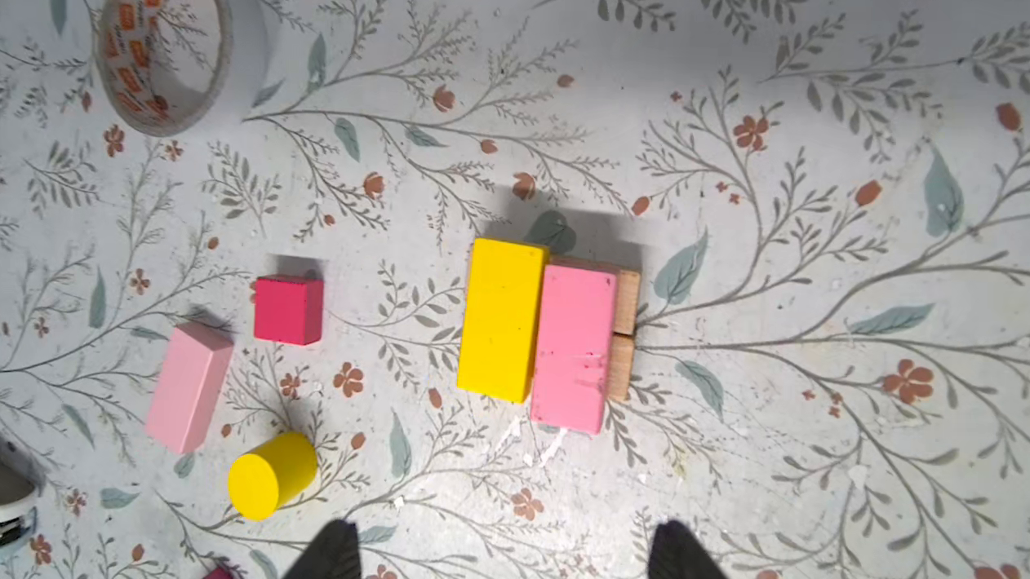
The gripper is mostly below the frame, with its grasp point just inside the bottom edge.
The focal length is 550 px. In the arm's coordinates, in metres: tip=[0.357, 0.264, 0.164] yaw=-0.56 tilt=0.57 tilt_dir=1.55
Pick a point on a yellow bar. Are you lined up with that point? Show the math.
Yellow bar: at (509, 264)
Where the gripper would land: (600, 380)
Offset right in the image ≈ -0.037 m
Offset up in the image ≈ 0.042 m
Image right, in the arm's axes = (cos(yaw), sin(yaw)) = (cos(-0.56), sin(-0.56)) = (0.847, -0.531)
Image up, in the arm's axes = (-sin(yaw), cos(yaw)) = (0.531, 0.847)
Move = offset right × image right + offset up × image up = -0.037 × (0.847, -0.531) + 0.042 × (0.531, 0.847) = (-0.009, 0.055) m
Goal = tip + move = (0.357, 0.264) + (-0.009, 0.055) = (0.348, 0.319) m
Length of the move = √((-0.009)² + 0.055²) = 0.056 m
Lined up (within 0.02 m)? 0.056 ≥ 0.02, so no
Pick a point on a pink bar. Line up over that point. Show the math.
Pink bar: at (579, 292)
Where the gripper would land: (600, 380)
Offset right in the image ≈ -0.008 m
Offset up in the image ≈ 0.032 m
Image right, in the arm's axes = (cos(yaw), sin(yaw)) = (cos(-0.56), sin(-0.56)) = (0.847, -0.531)
Image up, in the arm's axes = (-sin(yaw), cos(yaw)) = (0.531, 0.847)
Move = offset right × image right + offset up × image up = -0.008 × (0.847, -0.531) + 0.032 × (0.531, 0.847) = (0.010, 0.031) m
Goal = tip + move = (0.357, 0.264) + (0.010, 0.031) = (0.367, 0.295) m
Length of the move = √(0.010² + 0.031²) = 0.033 m
Lined up before the move (within 0.02 m)? 0.033 ≥ 0.02, so no
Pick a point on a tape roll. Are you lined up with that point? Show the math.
Tape roll: at (183, 30)
Where the gripper would land: (600, 380)
Offset right in the image ≈ -0.234 m
Offset up in the image ≈ 0.162 m
Image right, in the arm's axes = (cos(yaw), sin(yaw)) = (cos(-0.56), sin(-0.56)) = (0.847, -0.531)
Image up, in the arm's axes = (-sin(yaw), cos(yaw)) = (0.531, 0.847)
Move = offset right × image right + offset up × image up = -0.234 × (0.847, -0.531) + 0.162 × (0.531, 0.847) = (-0.112, 0.261) m
Goal = tip + move = (0.357, 0.264) + (-0.112, 0.261) = (0.245, 0.525) m
Length of the move = √((-0.112)² + 0.261²) = 0.284 m
Lined up (within 0.02 m)? 0.284 ≥ 0.02, so no
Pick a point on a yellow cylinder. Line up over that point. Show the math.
Yellow cylinder: at (275, 471)
Where the gripper would land: (600, 380)
Offset right in the image ≈ -0.154 m
Offset up in the image ≈ -0.052 m
Image right, in the arm's axes = (cos(yaw), sin(yaw)) = (cos(-0.56), sin(-0.56)) = (0.847, -0.531)
Image up, in the arm's axes = (-sin(yaw), cos(yaw)) = (0.531, 0.847)
Move = offset right × image right + offset up × image up = -0.154 × (0.847, -0.531) + (-0.052) × (0.531, 0.847) = (-0.158, 0.038) m
Goal = tip + move = (0.357, 0.264) + (-0.158, 0.038) = (0.199, 0.302) m
Length of the move = √((-0.158)² + 0.038²) = 0.163 m
Lined up before the move (within 0.02 m)? 0.163 ≥ 0.02, so no
